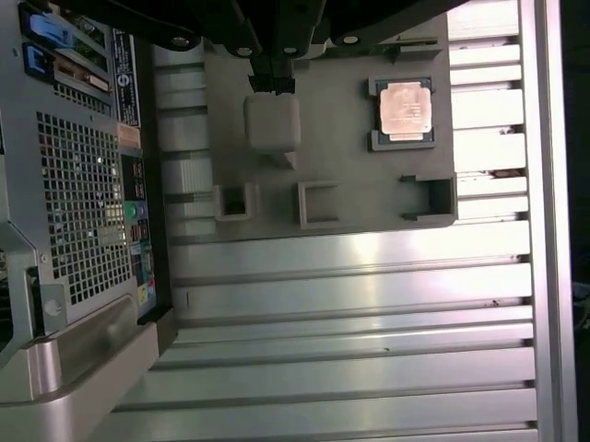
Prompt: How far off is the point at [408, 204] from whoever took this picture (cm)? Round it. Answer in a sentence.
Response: Relative to the camera, the point at [408, 204] sits at a depth of 33cm.

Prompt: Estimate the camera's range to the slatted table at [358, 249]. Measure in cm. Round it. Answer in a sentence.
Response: Looking through the camera, the slatted table at [358, 249] is about 34cm away.

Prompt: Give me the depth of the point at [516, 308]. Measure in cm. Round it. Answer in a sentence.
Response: Judging by eye, the point at [516, 308] is 34cm from the camera.

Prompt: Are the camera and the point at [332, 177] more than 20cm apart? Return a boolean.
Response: True

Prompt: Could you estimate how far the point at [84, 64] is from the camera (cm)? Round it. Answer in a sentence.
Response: In this image, the depth of the point at [84, 64] is roughly 26cm.

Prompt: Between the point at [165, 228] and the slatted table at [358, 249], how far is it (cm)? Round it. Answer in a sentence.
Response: The Euclidean distance from the slatted table at [358, 249] to the point at [165, 228] measures 17cm.

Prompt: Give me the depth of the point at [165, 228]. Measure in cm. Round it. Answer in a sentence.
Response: From the lens, the point at [165, 228] is about 32cm away.

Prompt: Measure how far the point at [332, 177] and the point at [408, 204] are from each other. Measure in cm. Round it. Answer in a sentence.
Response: Going straight from the point at [332, 177] to the point at [408, 204] covers 7cm.

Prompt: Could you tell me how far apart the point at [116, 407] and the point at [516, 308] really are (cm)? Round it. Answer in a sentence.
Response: A straight line from the point at [116, 407] to the point at [516, 308] would be 39cm long.

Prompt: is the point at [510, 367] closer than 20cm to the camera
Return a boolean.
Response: False

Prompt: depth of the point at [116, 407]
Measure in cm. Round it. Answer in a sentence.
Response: The camera sees the point at [116, 407] at a depth of 35cm.

